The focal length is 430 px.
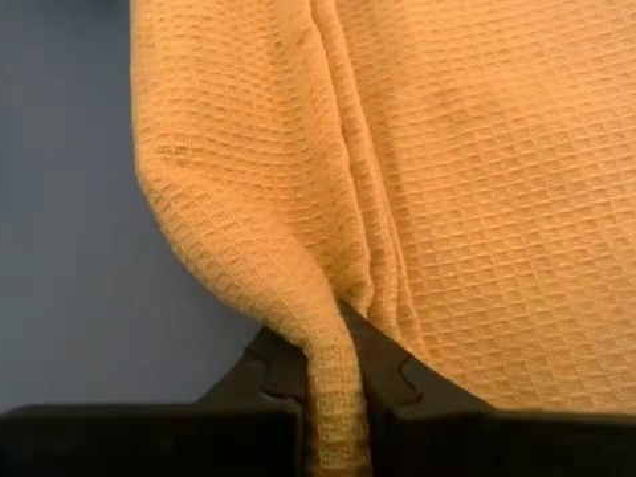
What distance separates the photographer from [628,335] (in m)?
0.111

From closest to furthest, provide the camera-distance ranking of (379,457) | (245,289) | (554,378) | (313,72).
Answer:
(379,457)
(245,289)
(554,378)
(313,72)

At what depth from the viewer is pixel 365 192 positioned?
0.405 feet

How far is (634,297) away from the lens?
0.371 feet

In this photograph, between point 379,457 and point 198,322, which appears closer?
point 379,457

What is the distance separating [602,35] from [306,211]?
102 mm

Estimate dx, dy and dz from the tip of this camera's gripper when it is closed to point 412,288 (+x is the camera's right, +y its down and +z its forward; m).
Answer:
(0.025, -0.006, 0.009)

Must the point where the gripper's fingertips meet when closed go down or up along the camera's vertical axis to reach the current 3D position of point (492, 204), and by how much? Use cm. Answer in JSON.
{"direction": "up", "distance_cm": 2.8}

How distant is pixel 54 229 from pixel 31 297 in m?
0.024

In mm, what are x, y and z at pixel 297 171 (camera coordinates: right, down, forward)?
(-6, -19, 122)

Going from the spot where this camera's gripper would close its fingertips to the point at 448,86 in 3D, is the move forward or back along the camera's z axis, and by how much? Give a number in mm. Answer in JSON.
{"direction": "forward", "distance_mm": 23}

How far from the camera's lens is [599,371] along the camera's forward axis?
0.357 feet

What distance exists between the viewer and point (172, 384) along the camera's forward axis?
0.122 meters

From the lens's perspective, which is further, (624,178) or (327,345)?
(624,178)

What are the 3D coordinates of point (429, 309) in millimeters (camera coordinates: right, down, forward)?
(29, 19, 116)

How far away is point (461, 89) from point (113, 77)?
0.125 m

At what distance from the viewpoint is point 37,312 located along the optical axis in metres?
0.134

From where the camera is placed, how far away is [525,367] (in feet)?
0.361

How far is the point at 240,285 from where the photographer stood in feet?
0.285

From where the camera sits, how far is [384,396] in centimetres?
6.2

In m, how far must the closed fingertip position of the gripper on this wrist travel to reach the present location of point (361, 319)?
0.019

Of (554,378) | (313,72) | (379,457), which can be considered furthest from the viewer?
(313,72)

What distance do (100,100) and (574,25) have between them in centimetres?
16.1

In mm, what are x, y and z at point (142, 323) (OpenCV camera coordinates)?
(-55, 27, 129)

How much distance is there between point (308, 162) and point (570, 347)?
0.082 metres

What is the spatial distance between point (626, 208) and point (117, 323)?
0.148 metres

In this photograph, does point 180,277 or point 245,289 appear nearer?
point 245,289
